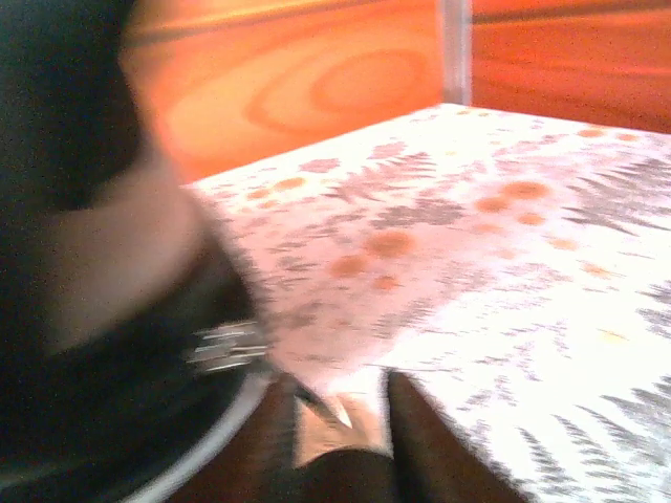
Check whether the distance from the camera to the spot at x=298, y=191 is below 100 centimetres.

Yes.

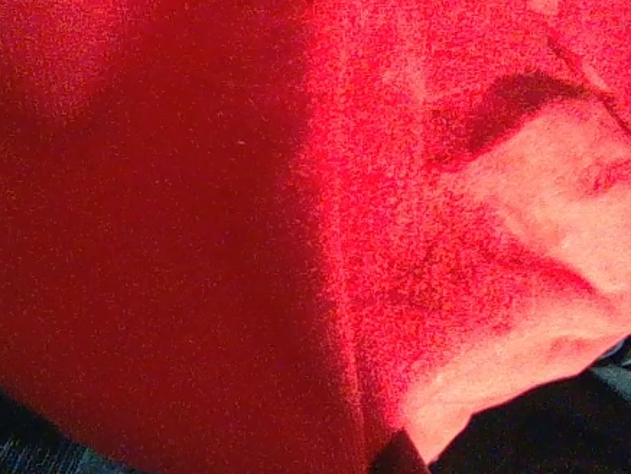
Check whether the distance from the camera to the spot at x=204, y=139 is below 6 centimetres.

No.

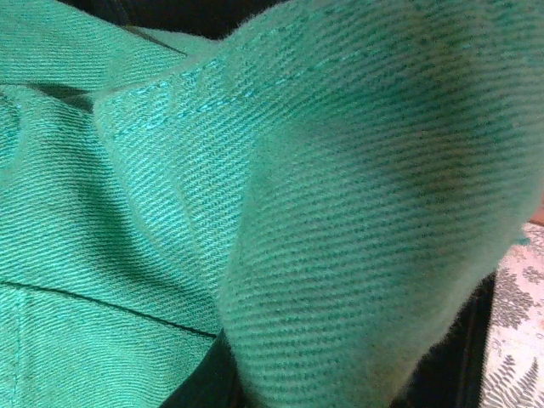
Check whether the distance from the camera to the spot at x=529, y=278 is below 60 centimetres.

Yes.

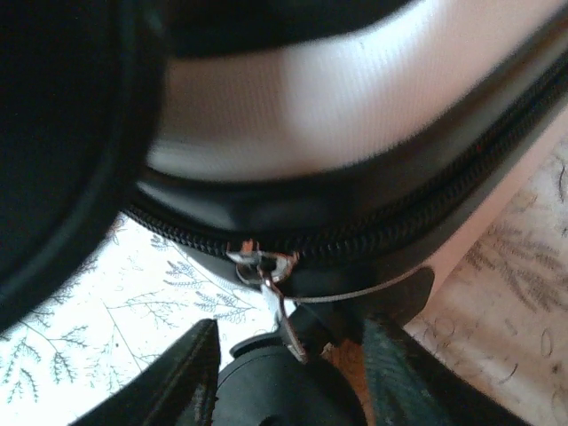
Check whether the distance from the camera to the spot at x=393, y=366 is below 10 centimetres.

Yes.

